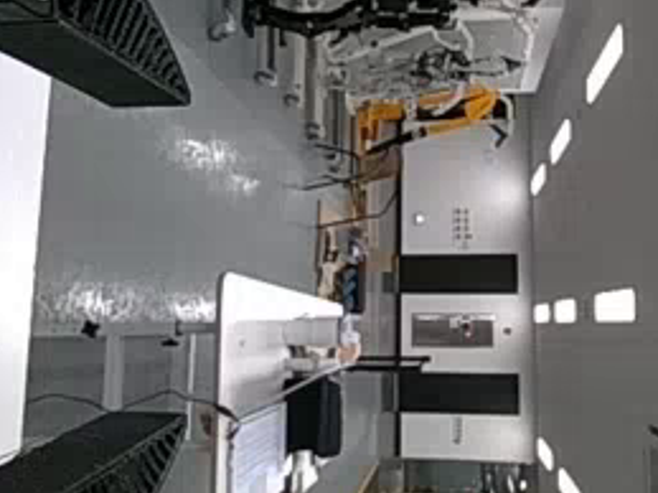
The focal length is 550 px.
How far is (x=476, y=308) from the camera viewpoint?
9.473m

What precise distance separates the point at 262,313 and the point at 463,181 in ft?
28.422

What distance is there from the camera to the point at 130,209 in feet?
7.151

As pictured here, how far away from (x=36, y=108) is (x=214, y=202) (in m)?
2.286

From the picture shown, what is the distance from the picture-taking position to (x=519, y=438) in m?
9.164

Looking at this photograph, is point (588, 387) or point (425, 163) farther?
point (425, 163)

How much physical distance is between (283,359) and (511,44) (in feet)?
18.438

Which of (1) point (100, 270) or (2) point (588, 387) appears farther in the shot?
(2) point (588, 387)

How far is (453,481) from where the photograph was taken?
948.8 cm

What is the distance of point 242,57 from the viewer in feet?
10.503

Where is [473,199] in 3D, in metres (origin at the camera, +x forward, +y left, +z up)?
(9.525, -2.570, 0.830)

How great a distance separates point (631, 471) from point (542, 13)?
494.3cm

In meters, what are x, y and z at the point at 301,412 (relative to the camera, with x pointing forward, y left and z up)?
(1.544, 0.074, -0.467)

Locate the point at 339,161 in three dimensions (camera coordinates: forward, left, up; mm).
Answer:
(5450, -116, 834)

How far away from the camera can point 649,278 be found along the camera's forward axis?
413.3cm

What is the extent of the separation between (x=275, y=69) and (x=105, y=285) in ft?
7.057

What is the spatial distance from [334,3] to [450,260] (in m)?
6.243

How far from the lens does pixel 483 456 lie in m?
9.318

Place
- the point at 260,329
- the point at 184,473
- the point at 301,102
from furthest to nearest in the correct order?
the point at 301,102, the point at 184,473, the point at 260,329

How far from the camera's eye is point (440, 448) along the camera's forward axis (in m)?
9.544

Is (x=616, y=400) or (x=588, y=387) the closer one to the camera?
(x=616, y=400)

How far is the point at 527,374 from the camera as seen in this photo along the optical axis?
30.086ft

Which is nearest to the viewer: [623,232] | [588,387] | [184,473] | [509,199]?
[184,473]
